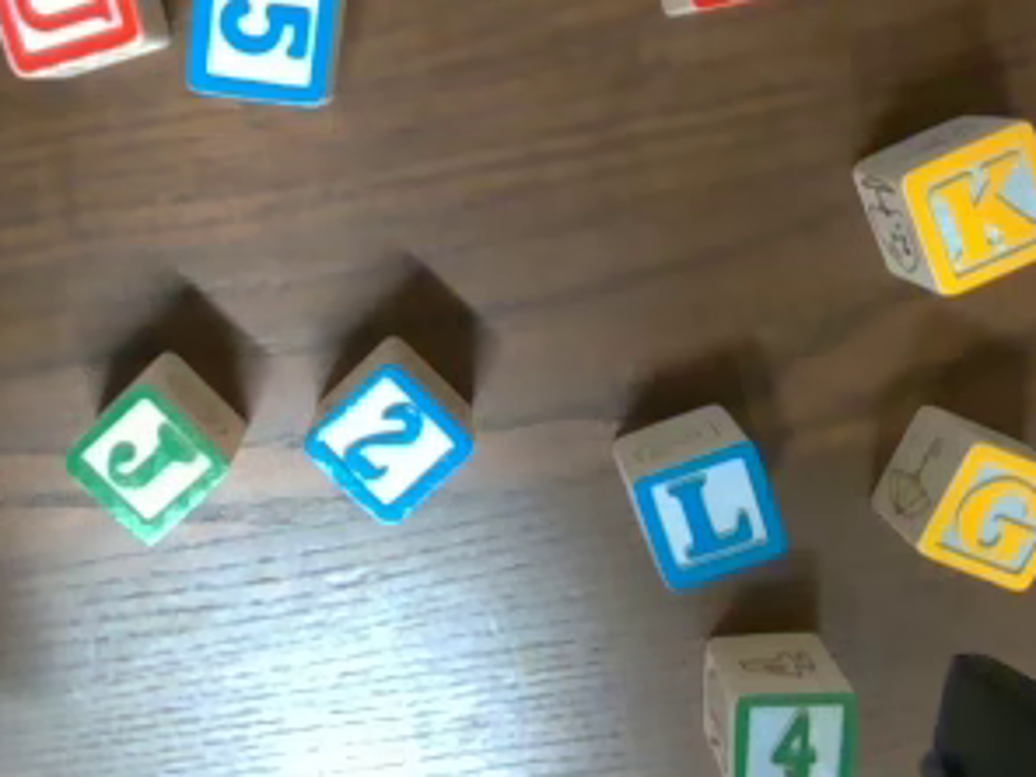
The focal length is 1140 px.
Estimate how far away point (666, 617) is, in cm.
30.8
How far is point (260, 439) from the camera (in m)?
0.299
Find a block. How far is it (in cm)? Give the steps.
Position in the image: (974, 495)
Edges: (946, 561), (1007, 438)
Span in pixels = sqrt((1007 - 946)**2 + (561 - 438)**2) = 137 px
Actual span ~ 3.2 cm
Distance from the camera = focal length * actual span / span in pixels = 1140 * 3.2 / 137 = 26.6 cm
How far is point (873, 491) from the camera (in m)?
0.297
